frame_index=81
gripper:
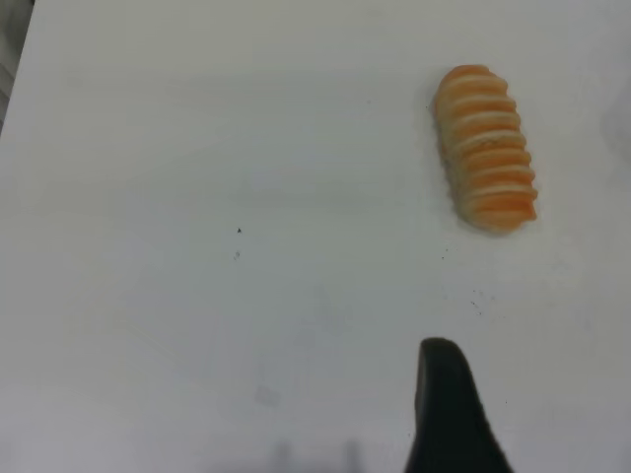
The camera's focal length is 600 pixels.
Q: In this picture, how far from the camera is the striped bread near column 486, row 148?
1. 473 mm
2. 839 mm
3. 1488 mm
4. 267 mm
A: 1
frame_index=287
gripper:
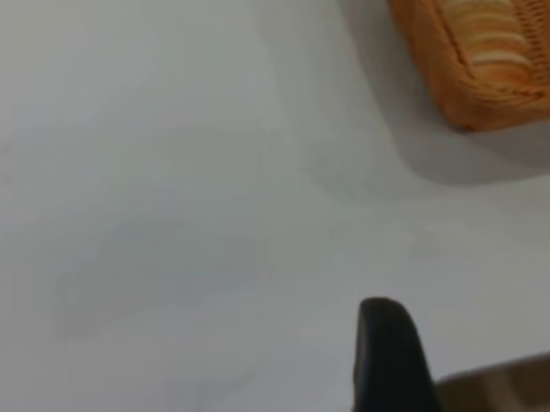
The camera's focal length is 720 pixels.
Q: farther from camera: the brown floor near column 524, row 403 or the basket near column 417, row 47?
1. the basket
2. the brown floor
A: 1
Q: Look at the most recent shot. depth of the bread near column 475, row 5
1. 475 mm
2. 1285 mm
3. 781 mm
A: 1
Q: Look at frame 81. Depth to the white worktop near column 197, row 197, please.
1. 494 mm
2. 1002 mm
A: 1
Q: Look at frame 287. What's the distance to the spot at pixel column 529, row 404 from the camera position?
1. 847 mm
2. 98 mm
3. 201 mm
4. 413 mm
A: 4
